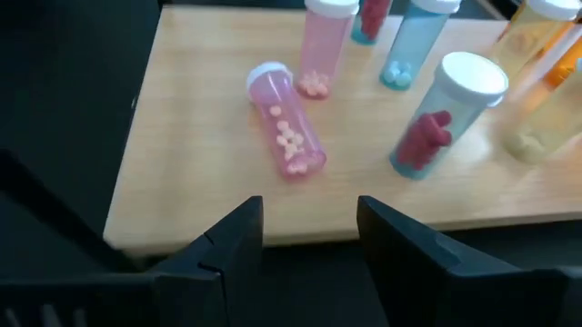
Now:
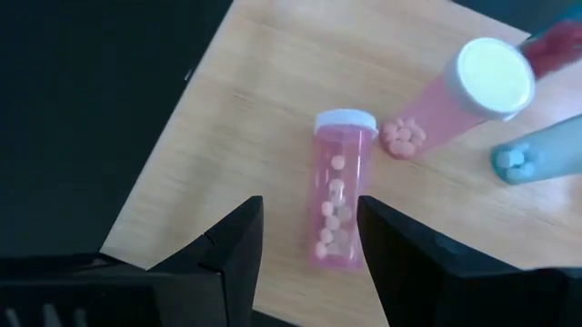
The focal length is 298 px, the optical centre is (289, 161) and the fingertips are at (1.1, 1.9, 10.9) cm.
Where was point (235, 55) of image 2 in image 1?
[167, 78]
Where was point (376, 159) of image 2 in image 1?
[304, 103]
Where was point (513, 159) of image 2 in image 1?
[393, 72]
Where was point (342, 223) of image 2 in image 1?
[298, 146]
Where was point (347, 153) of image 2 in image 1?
[280, 100]
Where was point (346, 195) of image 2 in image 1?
[293, 128]
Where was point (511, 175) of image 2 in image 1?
[399, 83]
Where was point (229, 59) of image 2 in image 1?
[163, 82]
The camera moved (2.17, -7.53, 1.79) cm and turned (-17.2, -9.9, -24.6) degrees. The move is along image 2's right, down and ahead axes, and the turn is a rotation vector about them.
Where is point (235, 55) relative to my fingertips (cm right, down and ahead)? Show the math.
Same point in image 1: (167, 78)
Lens distortion: small
With the camera's turn undone = (167, 78) rotated by (17.2, 9.9, 24.6) degrees = (278, -62)
Shift in y = -62 - 55 = -117 px
Pixels from centre = -62 - 161 = -223 px
Depth = (focal length * move down - pixels from centre * move ahead) / shift = (298 * (-7.53) - (-223) * 1.79) / (-117) = (-2243.94 - (-399.17)) / (-117) = -1844.77 / (-117) = 15.8 cm
Right of the camera = (x - centre x) * depth / focal length = (235 - 289) * 15.8 / 298 = -2.9 cm
Down from the camera = (y - centre y) * depth / focal length = (55 - 161) * 15.8 / 298 = -5.6 cm
From the fingertips = (right, down, depth) - fingertips = (-2.9, -5.6, 15.8) - (1.1, 1.9, 10.9) = (-4.0, -7.5, 4.9) cm
Between the fingers? no
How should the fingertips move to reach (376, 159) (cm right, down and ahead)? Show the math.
Same point in image 1: (304, 103)
Lens distortion: small
With the camera's turn undone = (304, 103) rotated by (17.2, 9.9, 24.6) degrees = (407, 26)
Shift in y = 26 - 159 = -133 px
Pixels from centre = 26 - 161 = -135 px
Depth = (focal length * move down - pixels from centre * move ahead) / shift = (298 * (-7.53) - (-135) * 1.79) / (-133) = (-2243.94 - (-241.65)) / (-133) = -2002.29 / (-133) = 15.1 cm
Right of the camera = (x - centre x) * depth / focal length = (376 - 289) * 15.1 / 298 = 4.4 cm
Down from the camera = (y - centre y) * depth / focal length = (159 - 161) * 15.1 / 298 = -0.1 cm
From the fingertips = (right, down, depth) - fingertips = (4.4, -0.1, 15.1) - (1.1, 1.9, 10.9) = (3.3, -2.0, 4.2) cm
Between the fingers? no
